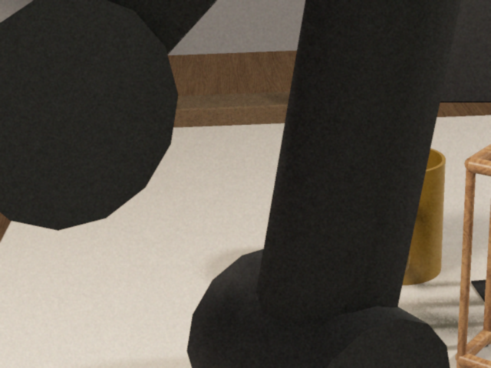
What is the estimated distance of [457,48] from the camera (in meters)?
1.866

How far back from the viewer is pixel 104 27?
13.66 inches

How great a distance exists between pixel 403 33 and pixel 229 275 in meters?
0.149

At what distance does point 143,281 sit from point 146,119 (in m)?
0.604

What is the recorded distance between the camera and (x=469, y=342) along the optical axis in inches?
31.52

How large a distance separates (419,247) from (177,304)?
0.756ft

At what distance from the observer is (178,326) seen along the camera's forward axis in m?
0.872

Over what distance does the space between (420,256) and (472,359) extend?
0.531 ft

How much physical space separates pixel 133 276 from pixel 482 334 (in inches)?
13.57

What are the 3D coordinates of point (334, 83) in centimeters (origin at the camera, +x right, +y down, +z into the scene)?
(3.7, -4.2, 40.7)

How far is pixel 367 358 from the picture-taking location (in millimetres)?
416

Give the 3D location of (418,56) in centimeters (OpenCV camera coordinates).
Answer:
(7.1, -5.2, 40.3)

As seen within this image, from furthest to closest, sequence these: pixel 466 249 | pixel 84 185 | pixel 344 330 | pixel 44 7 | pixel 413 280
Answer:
1. pixel 413 280
2. pixel 466 249
3. pixel 344 330
4. pixel 84 185
5. pixel 44 7

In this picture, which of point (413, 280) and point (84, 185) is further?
point (413, 280)

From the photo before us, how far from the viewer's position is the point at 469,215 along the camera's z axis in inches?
29.05

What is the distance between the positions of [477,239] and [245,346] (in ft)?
2.051

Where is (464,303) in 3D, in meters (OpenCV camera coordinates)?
(0.170, 0.093, 0.765)

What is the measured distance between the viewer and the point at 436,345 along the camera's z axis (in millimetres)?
439

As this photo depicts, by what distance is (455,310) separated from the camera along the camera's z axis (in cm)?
88.0

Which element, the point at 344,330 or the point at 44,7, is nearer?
the point at 44,7

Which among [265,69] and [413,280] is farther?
[265,69]

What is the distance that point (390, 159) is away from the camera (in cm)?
41.1

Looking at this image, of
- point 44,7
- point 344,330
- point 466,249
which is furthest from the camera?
point 466,249
